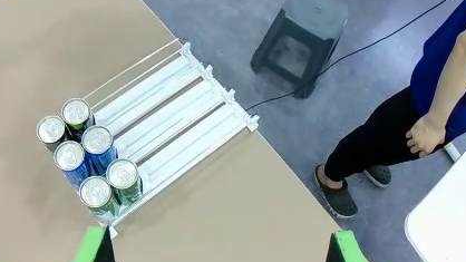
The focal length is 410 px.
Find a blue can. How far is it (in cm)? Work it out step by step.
Position in the image: (100, 151)
Endpoints: (86, 154), (112, 144)
Span in the image = sqrt((112 - 86)**2 + (154 - 144)**2) = 28 px
Real span ~ 5.1 cm
Depth = focal length * real span / span in the image = 410 * 5.1 / 28 = 74.7 cm
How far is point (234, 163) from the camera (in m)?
0.803
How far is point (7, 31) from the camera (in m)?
0.963
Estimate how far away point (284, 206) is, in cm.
76.1
